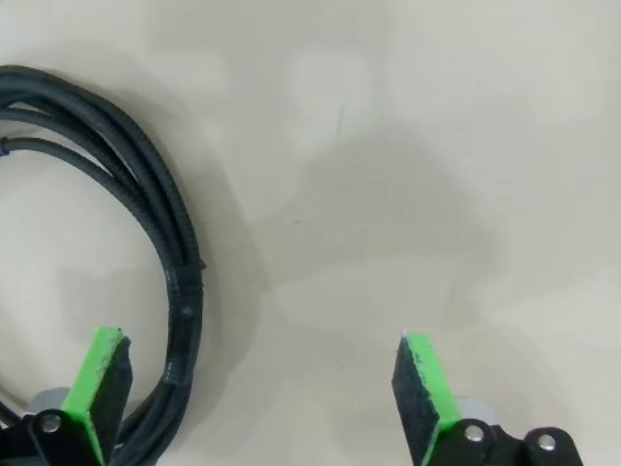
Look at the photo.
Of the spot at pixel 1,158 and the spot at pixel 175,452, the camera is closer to the spot at pixel 1,158.
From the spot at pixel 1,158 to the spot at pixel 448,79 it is 16.4 cm.
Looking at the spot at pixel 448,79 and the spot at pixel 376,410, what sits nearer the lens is the spot at pixel 448,79.
